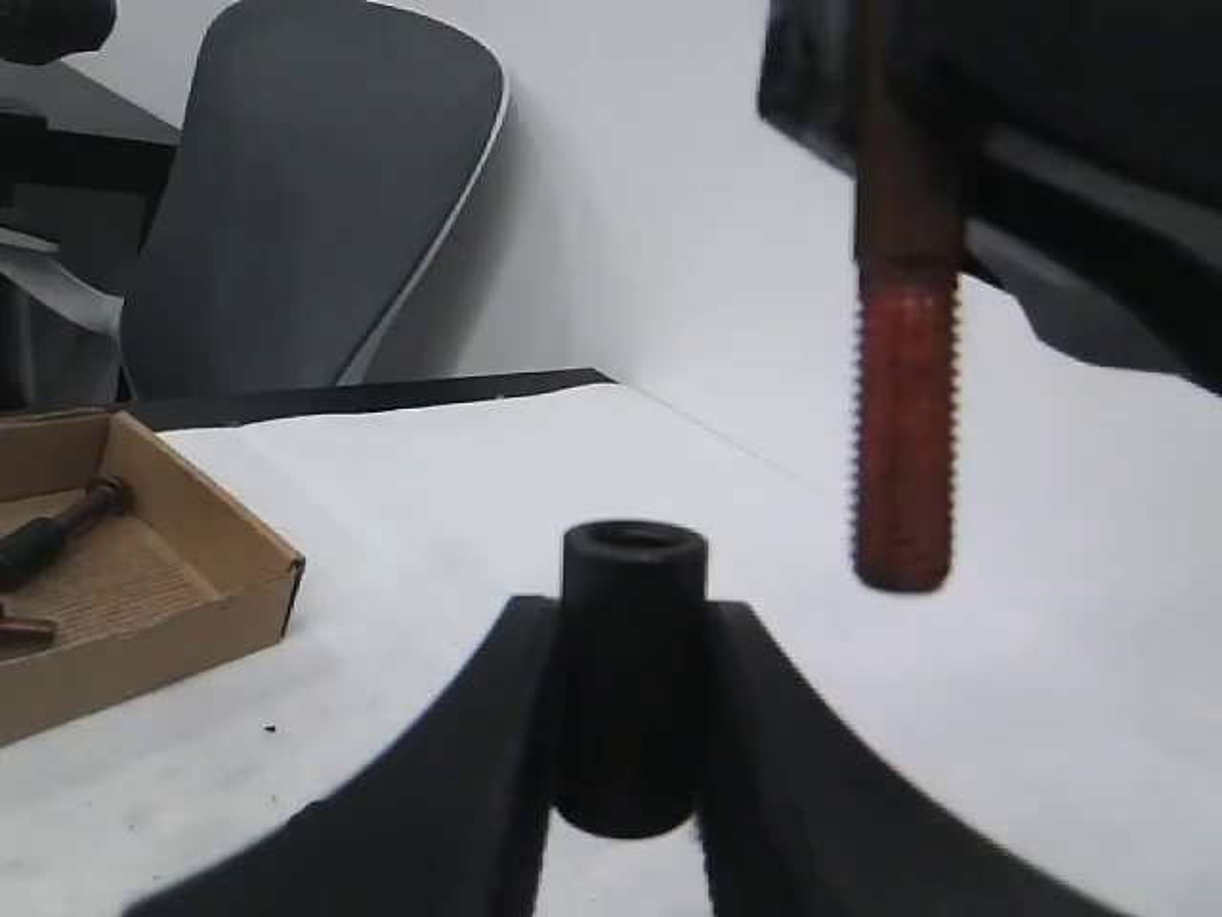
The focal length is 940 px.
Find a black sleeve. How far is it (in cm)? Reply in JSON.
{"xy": [634, 690], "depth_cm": 10.2}
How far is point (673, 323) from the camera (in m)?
0.834
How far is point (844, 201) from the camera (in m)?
0.710
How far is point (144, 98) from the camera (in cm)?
142.9
